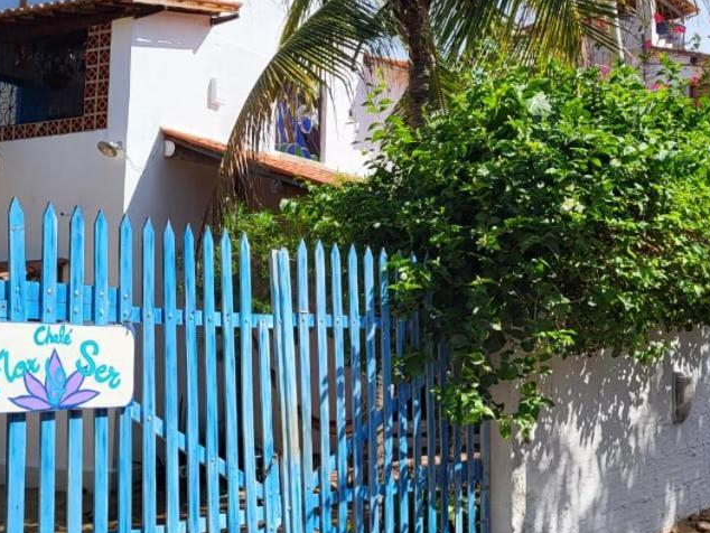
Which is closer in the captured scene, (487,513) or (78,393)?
(78,393)

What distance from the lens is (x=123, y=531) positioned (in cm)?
367

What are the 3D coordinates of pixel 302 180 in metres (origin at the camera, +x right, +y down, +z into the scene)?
(-0.52, -0.87, 10.82)

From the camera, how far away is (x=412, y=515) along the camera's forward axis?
519 cm

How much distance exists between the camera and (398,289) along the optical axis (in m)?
5.11

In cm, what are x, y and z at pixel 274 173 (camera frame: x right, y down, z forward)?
(-86, -102, 1169)

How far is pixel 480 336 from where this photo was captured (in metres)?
5.26

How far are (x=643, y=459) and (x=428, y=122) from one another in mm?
2748

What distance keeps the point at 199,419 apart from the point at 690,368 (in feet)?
15.1

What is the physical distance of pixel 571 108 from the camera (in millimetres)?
5672

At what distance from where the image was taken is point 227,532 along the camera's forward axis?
420cm

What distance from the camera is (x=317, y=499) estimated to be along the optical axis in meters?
4.63

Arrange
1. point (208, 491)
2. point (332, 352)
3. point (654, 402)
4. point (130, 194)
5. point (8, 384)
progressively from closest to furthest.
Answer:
point (8, 384)
point (208, 491)
point (332, 352)
point (654, 402)
point (130, 194)

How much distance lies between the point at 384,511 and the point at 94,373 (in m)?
1.92

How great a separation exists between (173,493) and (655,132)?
3.50 m

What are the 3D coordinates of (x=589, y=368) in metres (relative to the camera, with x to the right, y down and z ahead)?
(1.43, 0.62, 6.40)

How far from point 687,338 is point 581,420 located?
1.81 metres

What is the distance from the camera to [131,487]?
375cm

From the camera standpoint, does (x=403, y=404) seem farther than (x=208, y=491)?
Yes

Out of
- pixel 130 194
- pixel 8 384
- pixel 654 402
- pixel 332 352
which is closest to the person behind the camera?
pixel 8 384

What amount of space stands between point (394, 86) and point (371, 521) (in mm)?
10645

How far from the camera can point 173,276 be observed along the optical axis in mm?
3856
